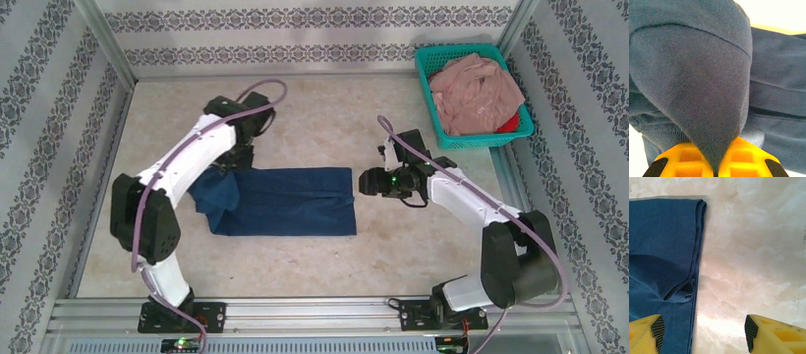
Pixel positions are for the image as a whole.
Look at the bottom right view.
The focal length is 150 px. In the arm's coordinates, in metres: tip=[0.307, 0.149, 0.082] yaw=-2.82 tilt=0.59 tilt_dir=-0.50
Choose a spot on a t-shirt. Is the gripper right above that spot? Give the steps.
T-shirt: at (637, 250)
Spot straight below the gripper: (731, 297)
Gap right in the picture ≈ -0.126 m
Gap up in the picture ≈ 0.054 m
Picture right, in the arm's axes = (cos(yaw), sin(yaw)) = (cos(-2.82), sin(-2.82)) = (-0.949, -0.316)
Picture up, in the arm's axes = (-sin(yaw), cos(yaw)) = (0.316, -0.949)
Move = gap right · picture right + gap up · picture up = -0.126 · (-0.949, -0.316) + 0.054 · (0.316, -0.949) = (0.137, -0.011) m
New position = tip + move = (0.307, 0.149) + (0.137, -0.011) = (0.444, 0.138) m
Distance to move = √(0.137² + (-0.011)²) = 0.137 m
Lined up (within 0.02 m)? 0.137 ≥ 0.02, so no
